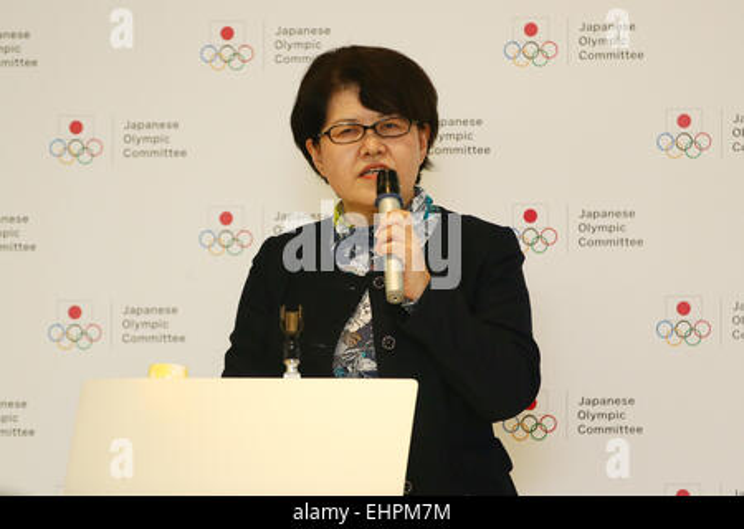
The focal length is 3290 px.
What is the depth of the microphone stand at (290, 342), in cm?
449.6
